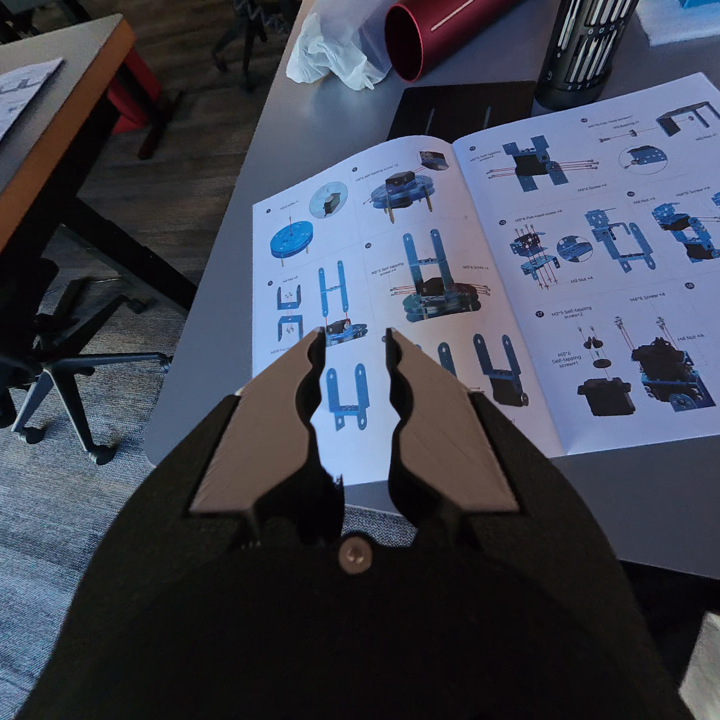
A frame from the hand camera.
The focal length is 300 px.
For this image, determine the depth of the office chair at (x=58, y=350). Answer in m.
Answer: 1.077 m
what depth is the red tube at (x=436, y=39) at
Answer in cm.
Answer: 29.4 cm
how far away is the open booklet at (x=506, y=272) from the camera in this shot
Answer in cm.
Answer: 23.0 cm
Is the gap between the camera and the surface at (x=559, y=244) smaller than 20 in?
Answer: yes
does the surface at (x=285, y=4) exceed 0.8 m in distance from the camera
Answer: yes
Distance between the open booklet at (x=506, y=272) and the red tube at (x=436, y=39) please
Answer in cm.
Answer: 25.7 cm
